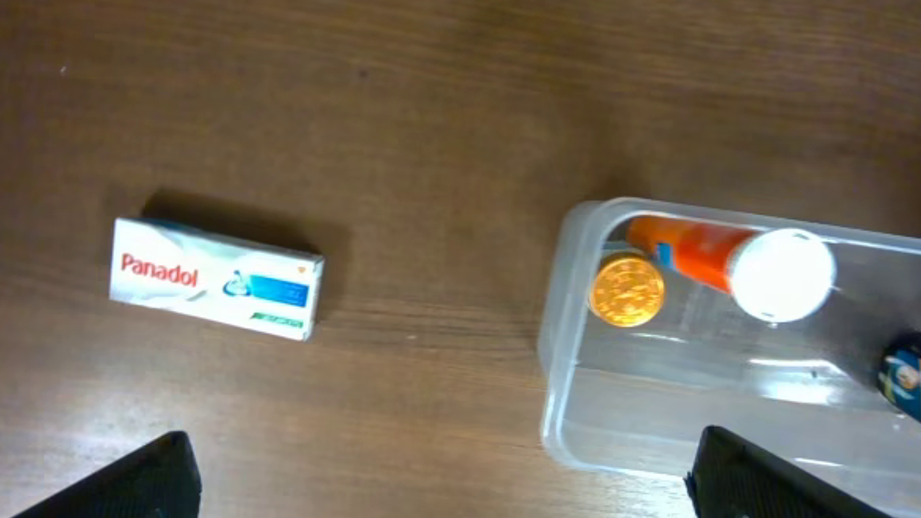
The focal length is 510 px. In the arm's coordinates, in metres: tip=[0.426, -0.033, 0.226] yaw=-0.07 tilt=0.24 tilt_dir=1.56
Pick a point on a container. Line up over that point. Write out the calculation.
Container: at (686, 371)
Going straight down, the gripper lands at: (454, 250)
Offset right in the picture ≈ 0.156 m
Offset up in the picture ≈ -0.079 m
Picture right, in the arm's axes = (cos(yaw), sin(yaw)) = (cos(-0.07), sin(-0.07)) = (0.998, -0.070)
Picture up, in the arm's axes = (-sin(yaw), cos(yaw)) = (0.070, 0.998)
Move = offset right × picture right + offset up × picture up = 0.156 × (0.998, -0.070) + (-0.079) × (0.070, 0.998) = (0.150, -0.090) m
Goal = tip + move = (0.426, -0.033) + (0.150, -0.090) = (0.576, -0.123) m
Distance to move = √(0.150² + (-0.090)²) = 0.175 m
Lined up before moving (within 0.02 m)? 0.175 ≥ 0.02, so no
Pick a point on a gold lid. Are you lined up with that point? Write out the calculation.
Gold lid: at (626, 296)
Going straight down, the gripper lands at: (454, 250)
Offset right in the picture ≈ 0.091 m
Offset up in the picture ≈ -0.014 m
Picture right, in the arm's axes = (cos(yaw), sin(yaw)) = (cos(-0.07), sin(-0.07)) = (0.998, -0.070)
Picture up, in the arm's axes = (-sin(yaw), cos(yaw)) = (0.070, 0.998)
Move = offset right × picture right + offset up × picture up = 0.091 × (0.998, -0.070) + (-0.014) × (0.070, 0.998) = (0.090, -0.020) m
Goal = tip + move = (0.426, -0.033) + (0.090, -0.020) = (0.516, -0.053) m
Distance to move = √(0.090² + (-0.020)²) = 0.092 m
Lined up (within 0.02 m)? 0.092 ≥ 0.02, so no
